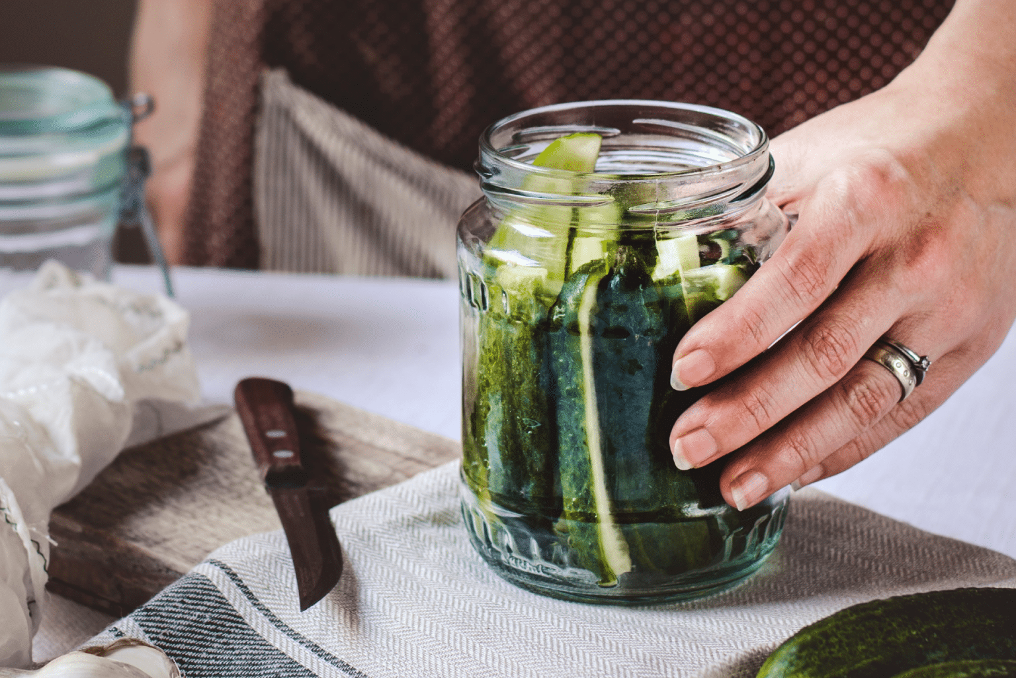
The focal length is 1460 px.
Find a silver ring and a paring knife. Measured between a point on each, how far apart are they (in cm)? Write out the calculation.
Silver ring: at (900, 364), depth ≈ 41.4 cm
Paring knife: at (291, 485), depth ≈ 47.6 cm
Difference in the image plane ≈ 18.7 cm
Depth difference = 47.6 - 41.4 = 6.2 cm
Total distance = √(difference in the image plane² + depth difference²) = √(18.7² + 6.2²) = 19.7 cm
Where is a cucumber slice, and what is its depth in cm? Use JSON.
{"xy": [553, 222], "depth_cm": 38.1}
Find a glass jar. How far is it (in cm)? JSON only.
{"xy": [604, 349], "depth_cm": 37.7}
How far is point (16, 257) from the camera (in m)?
0.650
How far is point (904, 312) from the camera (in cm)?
40.7
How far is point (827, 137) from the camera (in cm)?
44.6
